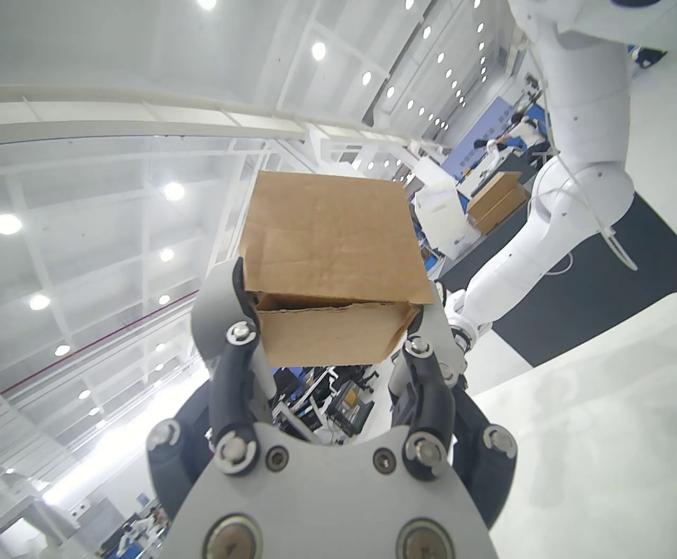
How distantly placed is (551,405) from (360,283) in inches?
26.41

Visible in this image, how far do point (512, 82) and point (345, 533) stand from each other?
31.196 feet

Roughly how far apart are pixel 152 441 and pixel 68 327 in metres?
7.919

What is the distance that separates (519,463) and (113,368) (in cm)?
840.8

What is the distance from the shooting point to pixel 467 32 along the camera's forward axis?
6025 mm

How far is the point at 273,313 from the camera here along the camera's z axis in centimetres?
10.5

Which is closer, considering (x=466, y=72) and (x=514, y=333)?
(x=514, y=333)

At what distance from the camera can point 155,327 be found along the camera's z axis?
681.9cm

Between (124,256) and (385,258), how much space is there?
768.9 cm

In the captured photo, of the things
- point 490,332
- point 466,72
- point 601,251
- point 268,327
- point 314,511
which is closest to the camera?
point 314,511

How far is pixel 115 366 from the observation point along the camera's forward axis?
619.1 centimetres

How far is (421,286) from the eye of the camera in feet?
0.353

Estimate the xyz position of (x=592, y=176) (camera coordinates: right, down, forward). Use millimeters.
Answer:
(351, -144, 311)

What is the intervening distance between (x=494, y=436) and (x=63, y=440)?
9.166m

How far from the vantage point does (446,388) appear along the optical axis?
77mm

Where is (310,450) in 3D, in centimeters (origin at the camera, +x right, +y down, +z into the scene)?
(-0.5, 4.1, 6.1)

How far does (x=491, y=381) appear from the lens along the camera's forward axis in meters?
1.813

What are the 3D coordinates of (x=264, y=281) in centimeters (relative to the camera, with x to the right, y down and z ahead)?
(-2.6, -0.1, 10.1)

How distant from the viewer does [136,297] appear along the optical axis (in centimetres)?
649.1

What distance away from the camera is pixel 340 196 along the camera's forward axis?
0.128 meters

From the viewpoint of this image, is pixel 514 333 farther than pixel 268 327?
Yes

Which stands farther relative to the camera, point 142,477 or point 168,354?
point 168,354

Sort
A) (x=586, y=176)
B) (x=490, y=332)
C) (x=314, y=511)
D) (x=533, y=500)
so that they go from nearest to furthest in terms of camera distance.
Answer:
(x=314, y=511)
(x=586, y=176)
(x=533, y=500)
(x=490, y=332)
